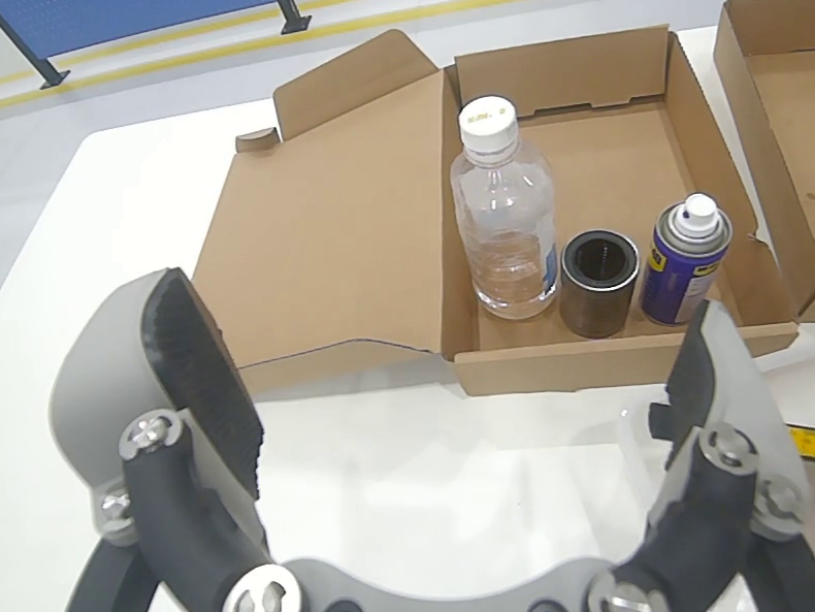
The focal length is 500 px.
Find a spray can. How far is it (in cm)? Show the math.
Location: (687, 262)
Edges: (649, 248), (717, 270)
Size in pixels = √((717 − 649)² + (270 − 248)²) = 71 px
Physical size ≈ 4.2 cm
Depth = focal length × physical size / size in pixels = 500 × 4.2 / 71 = 29.6 cm
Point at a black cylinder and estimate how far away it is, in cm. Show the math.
Location: (598, 282)
Edges: (560, 282), (634, 286)
Size in pixels = √((634 − 560)² + (286 − 282)²) = 74 px
Physical size ≈ 4.7 cm
Depth = focal length × physical size / size in pixels = 500 × 4.7 / 74 = 31.8 cm
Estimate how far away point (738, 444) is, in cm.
8.2
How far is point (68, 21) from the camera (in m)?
2.45
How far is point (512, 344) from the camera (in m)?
0.38
